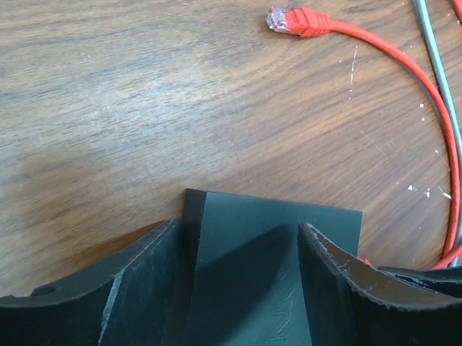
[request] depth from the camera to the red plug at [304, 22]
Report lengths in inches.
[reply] 7 in
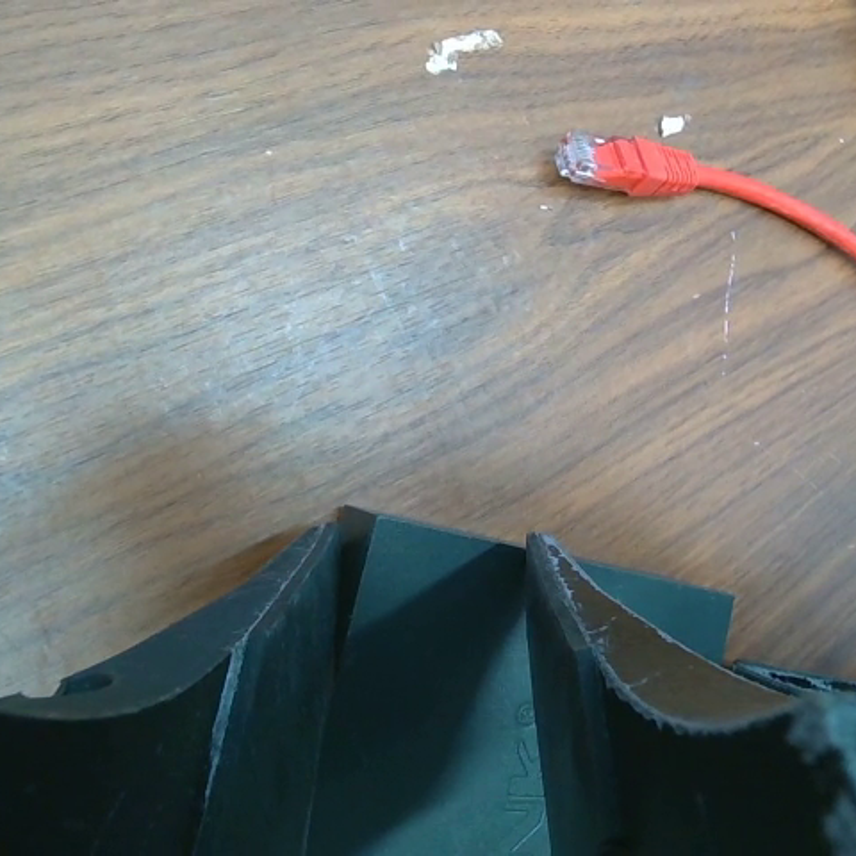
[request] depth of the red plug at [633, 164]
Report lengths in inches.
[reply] 7 in
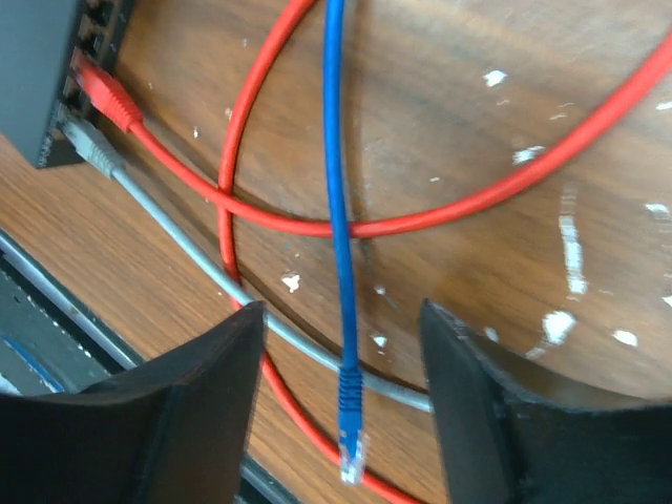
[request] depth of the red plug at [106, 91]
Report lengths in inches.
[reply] 7 in
